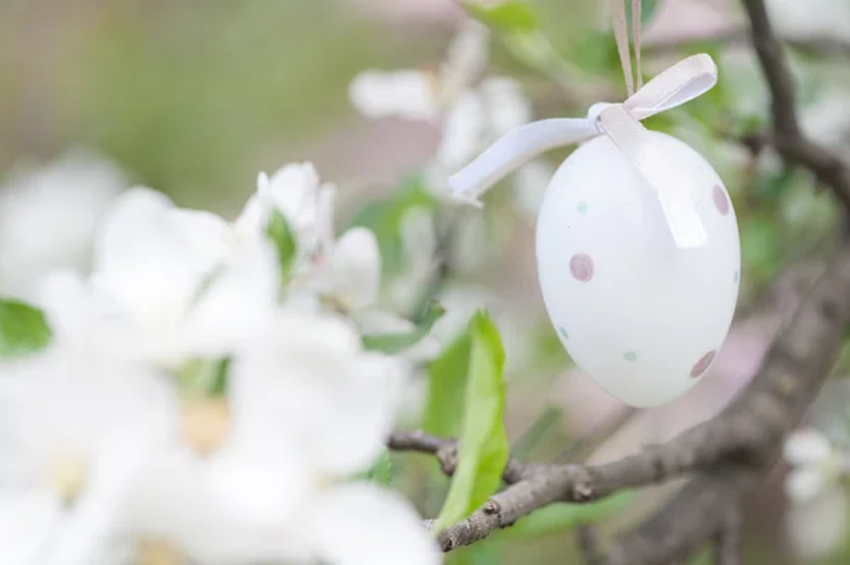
In the real scene, the white easter egg at x=636, y=274 and the ribbon bow at x=622, y=136 are separated by 1.1 in, point to point.
From the viewpoint, pixel x=840, y=172 is farther than the green leaf at x=480, y=428 by approximately 5.2 in.
As the crow flies, the green leaf at x=480, y=428 to pixel x=840, y=172 is 7.0 in.
